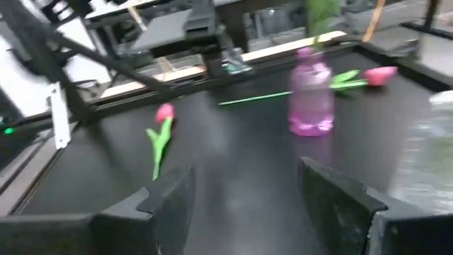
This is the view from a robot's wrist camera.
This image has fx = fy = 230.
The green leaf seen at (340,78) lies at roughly 45.8 cm from the camera.
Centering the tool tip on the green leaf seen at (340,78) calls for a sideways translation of 20.8 cm right.
